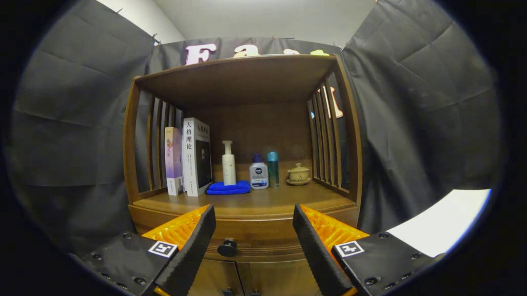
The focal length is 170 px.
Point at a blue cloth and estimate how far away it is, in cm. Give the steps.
Location: (229, 188)
Edge pixels: (207, 189), (250, 186)
Size in pixels = √((250 − 207)² + (189 − 186)²) = 43 px
Real size ≈ 13.1 cm
Distance = focal length × real size / size in pixels = 170 × 13.1 / 43 = 51.8 cm
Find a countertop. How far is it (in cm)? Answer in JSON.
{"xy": [279, 198], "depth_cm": 41.2}
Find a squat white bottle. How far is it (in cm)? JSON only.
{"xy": [259, 172], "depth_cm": 53.7}
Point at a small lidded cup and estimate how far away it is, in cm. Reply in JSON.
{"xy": [298, 173], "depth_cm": 54.2}
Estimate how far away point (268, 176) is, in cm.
55.4
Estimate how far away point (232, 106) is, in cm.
68.4
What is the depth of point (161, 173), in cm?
47.2
